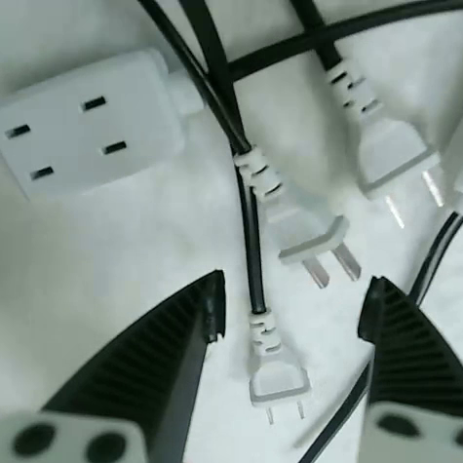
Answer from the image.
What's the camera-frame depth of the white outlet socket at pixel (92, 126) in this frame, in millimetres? 122 mm.
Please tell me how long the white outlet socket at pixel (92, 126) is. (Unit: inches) About 2.3 in, I think.
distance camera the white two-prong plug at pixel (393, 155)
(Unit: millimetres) Depth: 135 mm.
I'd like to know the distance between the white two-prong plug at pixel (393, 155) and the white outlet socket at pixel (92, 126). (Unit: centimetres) Straight line: 8.9 cm.
